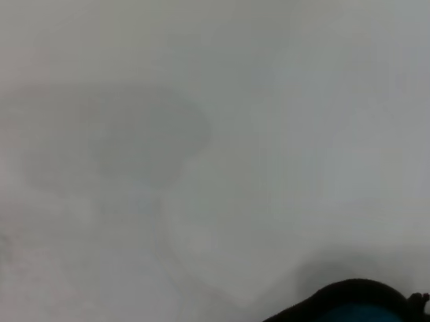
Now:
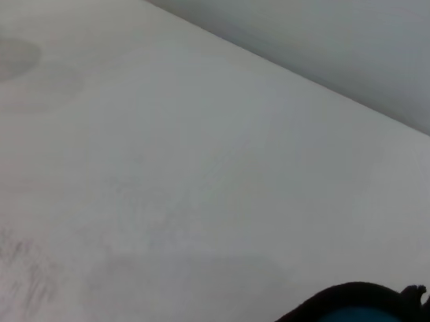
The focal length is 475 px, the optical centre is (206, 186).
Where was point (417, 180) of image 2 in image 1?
[362, 45]
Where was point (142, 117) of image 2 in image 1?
[41, 8]
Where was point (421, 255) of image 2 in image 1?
[373, 132]
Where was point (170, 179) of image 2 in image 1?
[97, 89]
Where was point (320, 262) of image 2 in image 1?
[277, 160]
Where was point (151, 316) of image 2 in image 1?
[117, 254]
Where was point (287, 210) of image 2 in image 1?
[234, 106]
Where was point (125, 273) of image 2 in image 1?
[76, 213]
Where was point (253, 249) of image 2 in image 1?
[208, 158]
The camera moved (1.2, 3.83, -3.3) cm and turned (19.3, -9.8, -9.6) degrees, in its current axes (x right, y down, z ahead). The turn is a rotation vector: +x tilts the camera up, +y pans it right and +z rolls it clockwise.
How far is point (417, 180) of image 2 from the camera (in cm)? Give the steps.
Same point in image 1: (362, 45)
Lens distortion: small
Corrected for the turn = (362, 45) rotated by (-19.3, 9.8, 9.6) degrees = (461, 240)
Disparity in y = 240 - 180 = 60 px
Pixels from centre = 240 - 186 = 54 px
Depth = (focal length * move down - pixels from centre * move ahead) / disparity = (475 * 3.83 - 54 * (-3.3)) / 60 = (1819.25 - (-178.2)) / 60 = 1997.45 / 60 = 33.3 cm
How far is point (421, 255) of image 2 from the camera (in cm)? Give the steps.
Same point in image 1: (373, 132)
Lens distortion: small
Corrected for the turn = (373, 132) rotated by (-19.3, 9.8, 9.6) degrees = (472, 336)
Disparity in y = 336 - 255 = 81 px
Pixels from centre = 336 - 186 = 150 px
Depth = (focal length * move down - pixels from centre * move ahead) / disparity = (475 * 3.83 - 150 * (-3.3)) / 81 = (1819.25 - (-495)) / 81 = 2314.25 / 81 = 28.6 cm
